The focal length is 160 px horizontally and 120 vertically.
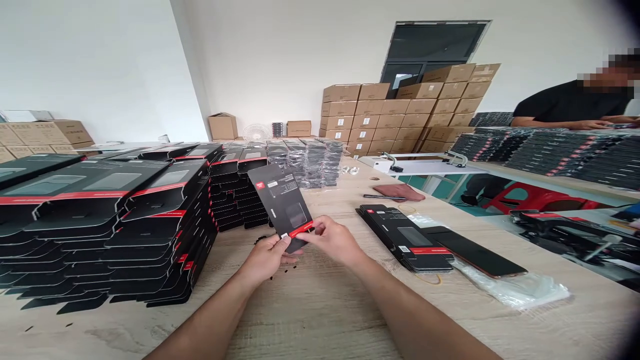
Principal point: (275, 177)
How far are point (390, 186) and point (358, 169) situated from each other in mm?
294

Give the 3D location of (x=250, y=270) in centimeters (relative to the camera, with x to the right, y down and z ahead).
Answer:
(-4.3, 21.1, 27.3)

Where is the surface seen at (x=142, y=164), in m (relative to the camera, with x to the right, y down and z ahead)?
(-0.270, -0.034, 0.322)

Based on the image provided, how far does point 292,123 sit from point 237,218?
2.299 m

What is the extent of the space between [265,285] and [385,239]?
330mm

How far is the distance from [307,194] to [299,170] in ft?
0.478

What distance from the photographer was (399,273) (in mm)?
344

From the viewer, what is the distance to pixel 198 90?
192.9 centimetres

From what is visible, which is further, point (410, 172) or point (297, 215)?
point (410, 172)

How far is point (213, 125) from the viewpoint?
220.8 centimetres

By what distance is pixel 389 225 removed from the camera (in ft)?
1.448

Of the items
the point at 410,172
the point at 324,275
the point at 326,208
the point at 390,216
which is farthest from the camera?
the point at 410,172

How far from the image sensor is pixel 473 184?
185.1cm

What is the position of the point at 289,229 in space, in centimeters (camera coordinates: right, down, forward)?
(3.0, 15.4, 35.6)

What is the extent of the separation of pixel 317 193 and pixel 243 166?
1.306 ft

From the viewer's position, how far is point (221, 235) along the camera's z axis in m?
0.469

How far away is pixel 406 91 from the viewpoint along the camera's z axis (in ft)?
7.071

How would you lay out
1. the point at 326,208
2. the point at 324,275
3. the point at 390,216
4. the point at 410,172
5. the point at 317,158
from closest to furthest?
1. the point at 324,275
2. the point at 390,216
3. the point at 326,208
4. the point at 317,158
5. the point at 410,172

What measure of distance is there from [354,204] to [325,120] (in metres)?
2.037

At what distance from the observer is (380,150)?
2.501 m

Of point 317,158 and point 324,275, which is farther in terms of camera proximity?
point 317,158

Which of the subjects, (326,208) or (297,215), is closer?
(297,215)

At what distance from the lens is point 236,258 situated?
39.4 centimetres
